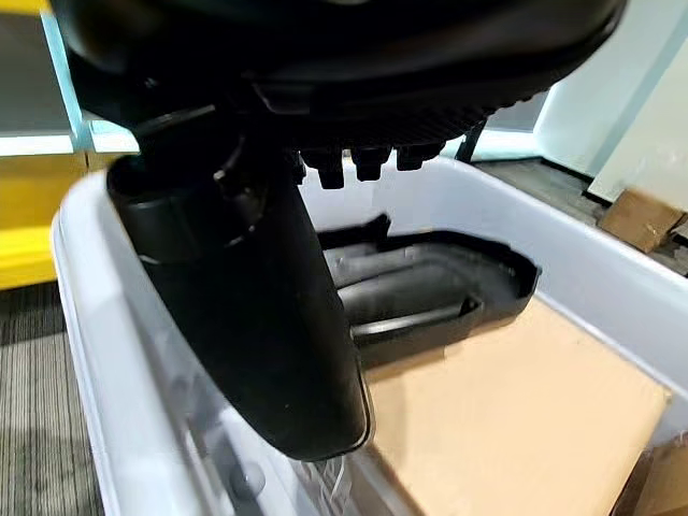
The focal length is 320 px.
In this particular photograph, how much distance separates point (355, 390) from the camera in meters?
0.08

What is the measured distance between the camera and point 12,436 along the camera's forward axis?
1.650 ft

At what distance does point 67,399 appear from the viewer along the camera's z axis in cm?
56.5

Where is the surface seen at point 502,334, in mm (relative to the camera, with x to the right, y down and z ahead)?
(144, 61, 293)

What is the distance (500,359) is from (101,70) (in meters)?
0.29

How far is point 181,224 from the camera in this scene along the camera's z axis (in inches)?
2.08

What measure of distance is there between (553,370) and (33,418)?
2.461 ft

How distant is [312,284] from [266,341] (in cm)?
1.5

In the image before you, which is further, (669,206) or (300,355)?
(669,206)

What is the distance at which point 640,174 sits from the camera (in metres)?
1.44

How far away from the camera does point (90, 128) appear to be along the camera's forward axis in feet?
2.64

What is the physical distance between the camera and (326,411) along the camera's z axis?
7.8 cm

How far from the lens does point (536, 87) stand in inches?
2.12

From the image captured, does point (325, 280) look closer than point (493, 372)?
Yes

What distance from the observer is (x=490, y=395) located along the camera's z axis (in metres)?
0.24

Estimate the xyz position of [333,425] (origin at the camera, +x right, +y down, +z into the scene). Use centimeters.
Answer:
(-0.2, 4.0, 8.1)

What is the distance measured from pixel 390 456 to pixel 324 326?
0.16m

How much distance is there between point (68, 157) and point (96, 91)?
108.0 centimetres

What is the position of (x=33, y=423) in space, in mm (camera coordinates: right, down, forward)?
(-504, 256, 524)

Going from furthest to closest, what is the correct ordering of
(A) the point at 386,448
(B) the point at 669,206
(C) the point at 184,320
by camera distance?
(B) the point at 669,206
(A) the point at 386,448
(C) the point at 184,320

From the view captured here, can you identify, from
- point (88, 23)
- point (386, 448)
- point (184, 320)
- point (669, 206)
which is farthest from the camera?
point (669, 206)

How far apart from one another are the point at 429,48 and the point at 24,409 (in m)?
0.79

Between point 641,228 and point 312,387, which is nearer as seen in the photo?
point 312,387
